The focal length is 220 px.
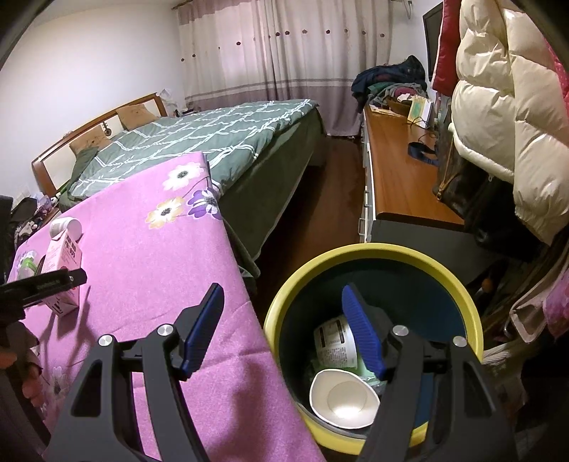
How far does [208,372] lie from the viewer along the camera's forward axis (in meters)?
0.12

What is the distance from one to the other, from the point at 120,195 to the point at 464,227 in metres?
0.77

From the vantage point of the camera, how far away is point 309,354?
0.858 feet

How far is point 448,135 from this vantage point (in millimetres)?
433

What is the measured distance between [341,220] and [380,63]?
218.4cm

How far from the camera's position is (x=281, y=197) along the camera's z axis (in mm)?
1076

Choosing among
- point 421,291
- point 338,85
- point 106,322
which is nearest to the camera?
point 106,322

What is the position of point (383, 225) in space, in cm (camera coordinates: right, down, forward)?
(25.3, -1.8, 50.6)

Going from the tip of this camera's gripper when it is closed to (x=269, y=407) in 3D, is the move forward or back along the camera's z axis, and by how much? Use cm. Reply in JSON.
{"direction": "back", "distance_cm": 2.6}

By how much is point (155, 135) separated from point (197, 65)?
1637 mm

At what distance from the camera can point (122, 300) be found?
0.17 meters

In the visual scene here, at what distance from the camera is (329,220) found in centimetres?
143.7

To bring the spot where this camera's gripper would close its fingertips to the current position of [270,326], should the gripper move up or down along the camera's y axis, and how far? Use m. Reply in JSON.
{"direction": "down", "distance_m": 0.049}

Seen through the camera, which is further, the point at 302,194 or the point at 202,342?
the point at 302,194

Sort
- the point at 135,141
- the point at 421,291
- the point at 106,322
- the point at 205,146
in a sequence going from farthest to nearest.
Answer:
the point at 135,141 > the point at 205,146 > the point at 421,291 > the point at 106,322

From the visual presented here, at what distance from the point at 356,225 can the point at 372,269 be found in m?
1.17

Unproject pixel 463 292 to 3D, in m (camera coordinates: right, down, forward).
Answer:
(0.204, 0.068, 0.177)

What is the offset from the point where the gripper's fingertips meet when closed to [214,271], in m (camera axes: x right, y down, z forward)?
(-0.062, -0.002, 0.058)

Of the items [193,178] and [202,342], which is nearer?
[202,342]

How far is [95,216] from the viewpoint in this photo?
11.37 inches

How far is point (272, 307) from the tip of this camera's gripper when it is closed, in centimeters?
8.3

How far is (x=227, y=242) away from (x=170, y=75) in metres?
3.48

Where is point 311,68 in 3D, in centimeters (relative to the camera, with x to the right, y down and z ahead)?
(35.5, -199.1, 209.3)

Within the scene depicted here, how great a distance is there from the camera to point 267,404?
0.343 ft

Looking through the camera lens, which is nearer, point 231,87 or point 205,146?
point 205,146

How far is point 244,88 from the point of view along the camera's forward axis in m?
2.47

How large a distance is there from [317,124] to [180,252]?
6.158 feet
